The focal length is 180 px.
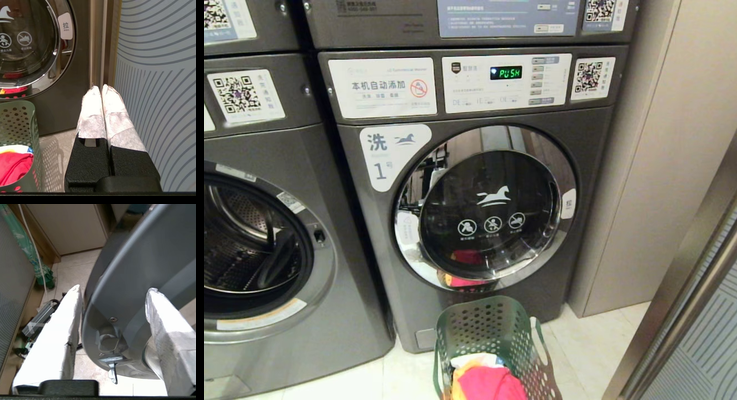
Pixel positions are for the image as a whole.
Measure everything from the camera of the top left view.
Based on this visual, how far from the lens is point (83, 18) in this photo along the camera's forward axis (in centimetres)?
67.7

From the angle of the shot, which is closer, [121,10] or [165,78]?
[165,78]

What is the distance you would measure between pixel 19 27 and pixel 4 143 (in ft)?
1.780

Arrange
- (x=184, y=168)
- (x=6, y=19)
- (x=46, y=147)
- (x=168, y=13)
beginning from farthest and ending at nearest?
1. (x=46, y=147)
2. (x=6, y=19)
3. (x=184, y=168)
4. (x=168, y=13)

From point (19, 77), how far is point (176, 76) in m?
0.650

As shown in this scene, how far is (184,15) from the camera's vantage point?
0.205 m

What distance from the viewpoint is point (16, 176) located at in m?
0.660

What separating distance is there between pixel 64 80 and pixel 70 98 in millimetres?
110

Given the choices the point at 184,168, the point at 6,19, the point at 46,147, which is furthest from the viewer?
the point at 46,147

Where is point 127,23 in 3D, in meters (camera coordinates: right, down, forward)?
(0.050, -0.127, 0.300)

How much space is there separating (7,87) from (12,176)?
14.07 inches

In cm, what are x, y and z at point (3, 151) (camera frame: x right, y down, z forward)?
(-44.2, 24.9, 78.6)

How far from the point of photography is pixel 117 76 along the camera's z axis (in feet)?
1.251

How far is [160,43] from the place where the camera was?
25.0cm

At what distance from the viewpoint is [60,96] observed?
835 mm

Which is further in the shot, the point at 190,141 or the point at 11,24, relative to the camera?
the point at 11,24

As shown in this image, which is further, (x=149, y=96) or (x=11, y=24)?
(x=11, y=24)

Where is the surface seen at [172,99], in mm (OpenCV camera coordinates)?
(104, 2, 252)

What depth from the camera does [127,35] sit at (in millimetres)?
312

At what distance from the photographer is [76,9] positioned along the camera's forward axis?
0.648 metres

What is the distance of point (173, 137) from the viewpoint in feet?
0.891

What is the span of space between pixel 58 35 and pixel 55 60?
0.101 m

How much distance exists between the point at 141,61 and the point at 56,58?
0.494 m
